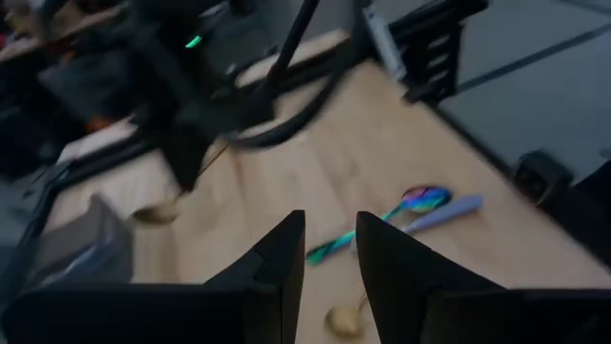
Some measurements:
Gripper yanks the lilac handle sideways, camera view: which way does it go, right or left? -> left
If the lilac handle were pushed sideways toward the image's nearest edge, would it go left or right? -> right
